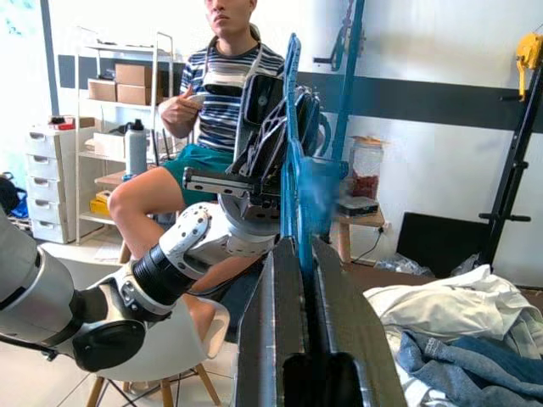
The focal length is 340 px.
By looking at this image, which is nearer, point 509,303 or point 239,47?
point 509,303

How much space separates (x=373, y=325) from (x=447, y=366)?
41.4 cm

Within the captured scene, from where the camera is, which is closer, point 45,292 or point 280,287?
point 280,287

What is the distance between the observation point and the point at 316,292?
77mm

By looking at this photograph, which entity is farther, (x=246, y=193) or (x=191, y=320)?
(x=191, y=320)

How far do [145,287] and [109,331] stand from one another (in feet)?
0.167

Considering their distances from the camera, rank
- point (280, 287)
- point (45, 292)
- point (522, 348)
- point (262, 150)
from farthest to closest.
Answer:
point (522, 348) > point (45, 292) > point (262, 150) > point (280, 287)

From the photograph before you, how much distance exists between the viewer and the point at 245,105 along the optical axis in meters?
0.258

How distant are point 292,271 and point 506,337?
1.866 feet

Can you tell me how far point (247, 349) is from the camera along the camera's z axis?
0.213 feet

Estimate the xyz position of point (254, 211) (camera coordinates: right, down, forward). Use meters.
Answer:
(-0.011, 0.009, 0.218)

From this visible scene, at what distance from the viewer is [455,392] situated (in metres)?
0.372

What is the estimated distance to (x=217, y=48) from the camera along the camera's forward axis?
3.893 feet

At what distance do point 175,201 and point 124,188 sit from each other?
6.63 inches

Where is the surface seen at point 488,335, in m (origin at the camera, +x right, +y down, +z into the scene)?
(0.313, 0.200, 0.484)

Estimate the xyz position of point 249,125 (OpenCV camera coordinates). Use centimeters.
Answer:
(-1.8, -5.6, 26.1)

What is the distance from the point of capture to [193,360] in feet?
2.777

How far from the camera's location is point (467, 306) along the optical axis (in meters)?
0.509

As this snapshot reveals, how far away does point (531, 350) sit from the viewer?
0.486 meters

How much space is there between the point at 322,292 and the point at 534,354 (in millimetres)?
583

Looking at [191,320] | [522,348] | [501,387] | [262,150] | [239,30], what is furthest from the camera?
[239,30]

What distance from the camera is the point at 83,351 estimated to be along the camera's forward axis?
0.982ft

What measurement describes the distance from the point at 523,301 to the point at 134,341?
57.0cm
